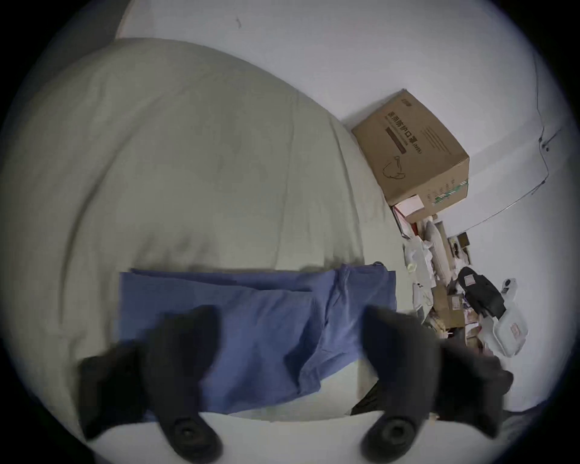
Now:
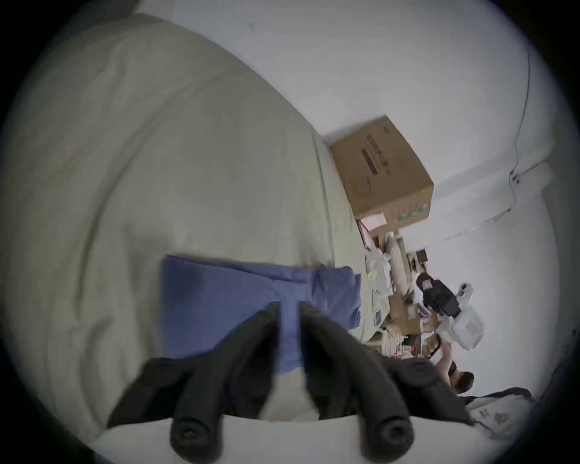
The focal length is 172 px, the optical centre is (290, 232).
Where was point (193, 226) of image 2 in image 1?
[169, 235]
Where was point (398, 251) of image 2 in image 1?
[439, 237]
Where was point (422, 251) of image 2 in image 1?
[463, 234]
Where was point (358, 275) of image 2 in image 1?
[392, 273]
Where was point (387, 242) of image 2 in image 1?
[426, 228]
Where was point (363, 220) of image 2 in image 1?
[398, 206]
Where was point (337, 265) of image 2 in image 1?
[366, 261]
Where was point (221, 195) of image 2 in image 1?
[205, 196]
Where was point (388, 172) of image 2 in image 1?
[418, 149]
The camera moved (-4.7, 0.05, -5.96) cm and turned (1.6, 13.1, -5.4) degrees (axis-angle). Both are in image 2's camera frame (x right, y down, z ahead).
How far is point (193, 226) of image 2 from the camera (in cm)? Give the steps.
Match in image 1: (169, 235)
Lens distortion: too large to triangulate
Estimated depth ≈ 18.1 cm
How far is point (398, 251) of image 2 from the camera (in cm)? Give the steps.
Match in image 1: (439, 237)
Lens distortion: too large to triangulate
Estimated depth ≈ 127.8 cm
